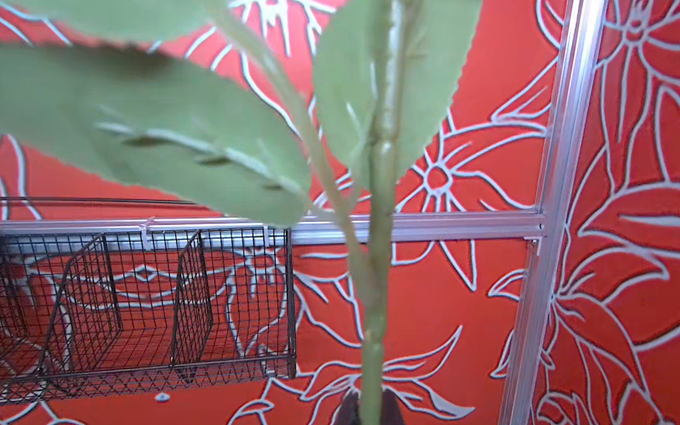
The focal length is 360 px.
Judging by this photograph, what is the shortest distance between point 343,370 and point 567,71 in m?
0.532

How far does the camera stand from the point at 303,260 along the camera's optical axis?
0.528m

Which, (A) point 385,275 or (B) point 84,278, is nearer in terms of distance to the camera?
(A) point 385,275

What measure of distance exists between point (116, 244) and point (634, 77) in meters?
0.645

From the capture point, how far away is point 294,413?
1.981 feet

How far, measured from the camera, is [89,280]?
0.510m

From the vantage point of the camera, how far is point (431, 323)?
1.907 ft

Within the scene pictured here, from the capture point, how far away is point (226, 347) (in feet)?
1.839

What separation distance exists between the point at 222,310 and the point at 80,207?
0.216 meters

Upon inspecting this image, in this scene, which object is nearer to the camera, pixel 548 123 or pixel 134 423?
pixel 548 123

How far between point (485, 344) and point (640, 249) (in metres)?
0.290

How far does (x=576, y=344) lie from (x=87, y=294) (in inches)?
26.78

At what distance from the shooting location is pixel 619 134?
0.413m

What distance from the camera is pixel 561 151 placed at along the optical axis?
0.488 metres

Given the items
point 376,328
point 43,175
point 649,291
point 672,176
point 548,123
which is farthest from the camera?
point 548,123

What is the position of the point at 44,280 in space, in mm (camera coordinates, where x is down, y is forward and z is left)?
(82, 503, 378)

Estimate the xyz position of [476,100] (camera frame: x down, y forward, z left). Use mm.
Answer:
(-145, 481, -191)

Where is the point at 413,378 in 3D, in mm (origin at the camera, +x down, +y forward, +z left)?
(263, 608, -127)

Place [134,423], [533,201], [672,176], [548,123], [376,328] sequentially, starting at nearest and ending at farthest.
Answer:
[376,328], [672,176], [548,123], [533,201], [134,423]

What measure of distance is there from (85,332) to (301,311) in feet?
0.959

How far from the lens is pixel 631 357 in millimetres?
406

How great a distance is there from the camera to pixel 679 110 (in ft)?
1.115

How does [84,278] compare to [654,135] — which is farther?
[84,278]
